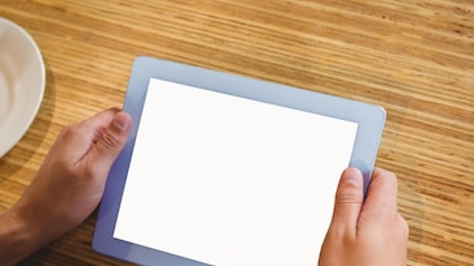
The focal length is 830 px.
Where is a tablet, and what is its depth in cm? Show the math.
Location: (231, 180)
Opposite edges: (106, 185), (370, 172)
Span in the image = sqrt((370 - 106)**2 + (185 - 172)**2) = 264 px
Physical span ~ 24.1 cm
Distance from the camera = focal length * physical span / span in the image = 830 * 24.1 / 264 = 75.8 cm
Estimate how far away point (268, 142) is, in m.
0.75
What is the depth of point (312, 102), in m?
0.75
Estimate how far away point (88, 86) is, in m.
0.83
